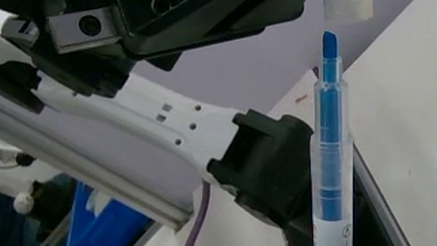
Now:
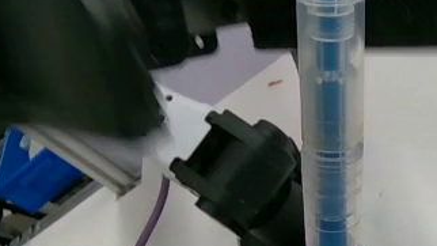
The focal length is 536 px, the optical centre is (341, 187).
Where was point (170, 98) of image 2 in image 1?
[199, 108]
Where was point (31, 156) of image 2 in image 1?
[97, 215]
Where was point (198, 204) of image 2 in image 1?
[237, 200]
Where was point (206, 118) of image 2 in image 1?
[233, 120]
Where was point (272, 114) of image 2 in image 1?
hidden
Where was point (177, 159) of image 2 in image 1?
[212, 160]
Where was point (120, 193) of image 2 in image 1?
[176, 229]
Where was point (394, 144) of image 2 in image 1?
[415, 125]
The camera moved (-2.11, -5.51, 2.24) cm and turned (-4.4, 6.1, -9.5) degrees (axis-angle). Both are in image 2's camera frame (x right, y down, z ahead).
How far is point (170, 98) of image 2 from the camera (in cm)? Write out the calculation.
Match in image 1: (199, 108)
Lens distortion: small
With the camera's turn undone = (199, 108) rotated by (4.4, -6.1, 9.5) degrees = (153, 34)
Shift in y = 34 - 98 = -64 px
Pixels from centre = 34 - 187 = -153 px
Depth = (focal length * move down - pixels from centre * move ahead) / shift = (536 * (-5.51) - (-153) * 2.24) / (-64) = (-2953.36 - (-342.72)) / (-64) = -2610.64 / (-64) = 40.8 cm
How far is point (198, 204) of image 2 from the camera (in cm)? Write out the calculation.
Match in image 1: (237, 200)
Lens distortion: small
With the camera's turn undone = (237, 200) rotated by (4.4, -6.1, 9.5) degrees = (179, 136)
Shift in y = 136 - 204 = -68 px
Pixels from centre = 136 - 187 = -51 px
Depth = (focal length * move down - pixels from centre * move ahead) / shift = (536 * (-5.51) - (-51) * 2.24) / (-68) = (-2953.36 - (-114.24)) / (-68) = -2839.12 / (-68) = 41.8 cm
